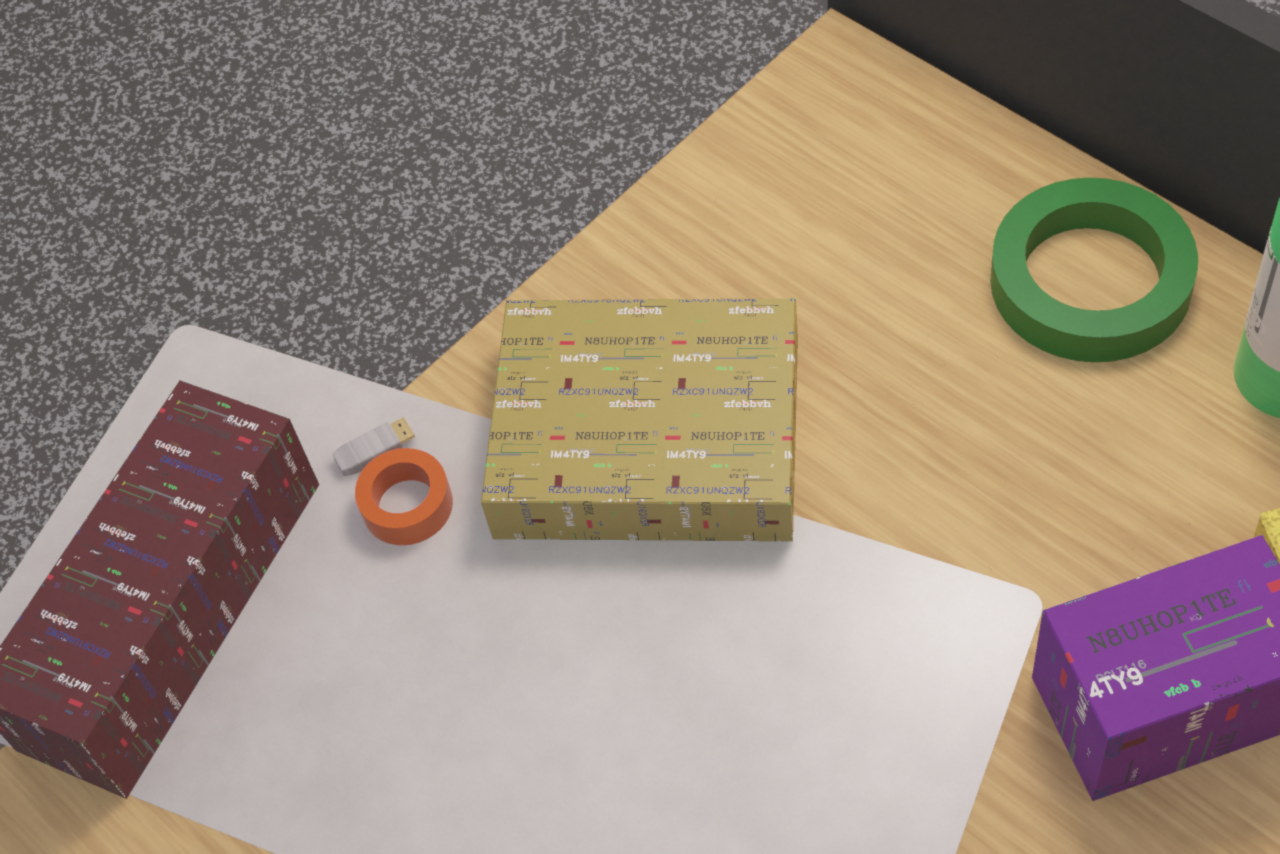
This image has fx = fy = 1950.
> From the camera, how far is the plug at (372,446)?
about 1076 mm
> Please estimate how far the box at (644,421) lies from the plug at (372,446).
about 158 mm
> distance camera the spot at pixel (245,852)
about 963 mm
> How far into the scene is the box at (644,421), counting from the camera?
about 1030 mm
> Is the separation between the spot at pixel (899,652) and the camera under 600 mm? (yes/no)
no
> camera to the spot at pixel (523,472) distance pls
about 1020 mm
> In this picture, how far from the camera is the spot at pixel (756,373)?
about 1040 mm
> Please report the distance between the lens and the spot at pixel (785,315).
about 1058 mm
